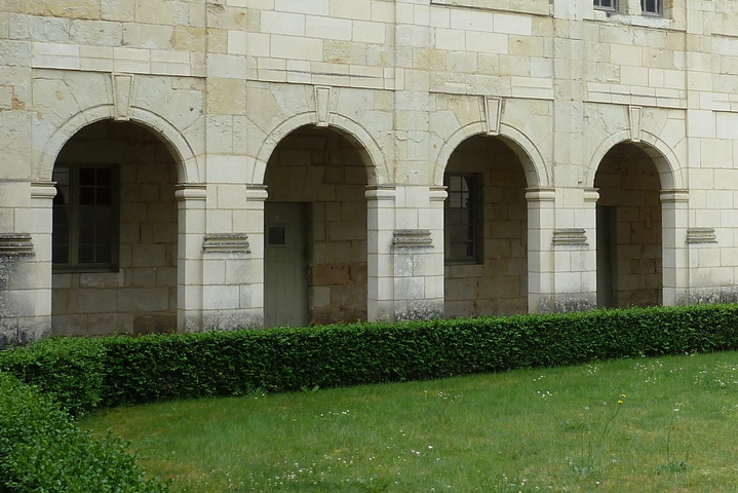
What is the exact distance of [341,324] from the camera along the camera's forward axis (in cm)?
1576

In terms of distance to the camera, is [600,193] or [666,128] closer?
[666,128]

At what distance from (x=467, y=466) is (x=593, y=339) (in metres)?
6.66

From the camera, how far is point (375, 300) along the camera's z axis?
1506 cm

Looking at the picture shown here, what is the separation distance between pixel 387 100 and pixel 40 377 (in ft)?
19.9

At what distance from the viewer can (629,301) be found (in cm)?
2033

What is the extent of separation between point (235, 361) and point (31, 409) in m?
4.57

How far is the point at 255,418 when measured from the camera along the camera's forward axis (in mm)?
10908

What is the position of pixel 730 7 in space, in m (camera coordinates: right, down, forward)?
(5.77, -3.82, 17.28)

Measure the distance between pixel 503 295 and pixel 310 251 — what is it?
3.46m

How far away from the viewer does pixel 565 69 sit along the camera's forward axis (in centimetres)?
1609

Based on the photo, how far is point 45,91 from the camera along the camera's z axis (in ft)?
43.8

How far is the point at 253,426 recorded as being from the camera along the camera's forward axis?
1044 centimetres

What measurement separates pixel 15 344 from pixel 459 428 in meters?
5.70

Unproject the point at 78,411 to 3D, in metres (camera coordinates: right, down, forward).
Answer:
(-2.75, 1.57, 11.41)

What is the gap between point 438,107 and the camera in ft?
50.2

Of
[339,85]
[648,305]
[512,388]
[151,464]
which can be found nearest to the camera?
[151,464]

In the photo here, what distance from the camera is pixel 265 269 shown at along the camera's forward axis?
17428mm

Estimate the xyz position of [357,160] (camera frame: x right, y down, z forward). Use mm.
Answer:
(-156, -1337, 17610)

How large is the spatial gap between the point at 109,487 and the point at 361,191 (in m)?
12.1

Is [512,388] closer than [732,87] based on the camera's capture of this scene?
Yes

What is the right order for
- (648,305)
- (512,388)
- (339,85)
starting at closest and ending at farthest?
(512,388), (339,85), (648,305)

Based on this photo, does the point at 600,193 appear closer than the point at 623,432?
No
